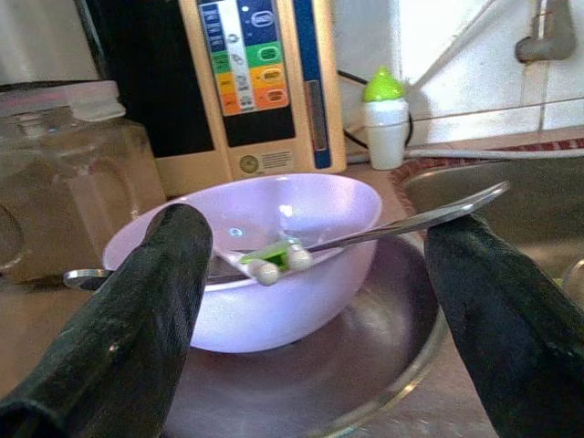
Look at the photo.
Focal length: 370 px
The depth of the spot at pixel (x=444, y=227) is 9.2 cm.
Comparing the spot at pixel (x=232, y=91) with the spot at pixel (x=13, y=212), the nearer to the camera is the spot at pixel (x=13, y=212).
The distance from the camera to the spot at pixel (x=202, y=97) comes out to 36.4 cm.
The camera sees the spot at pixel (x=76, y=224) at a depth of 26.9 cm.
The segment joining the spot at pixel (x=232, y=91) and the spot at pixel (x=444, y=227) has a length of 31.3 cm.
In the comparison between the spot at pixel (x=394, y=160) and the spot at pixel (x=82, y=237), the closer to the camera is the spot at pixel (x=82, y=237).
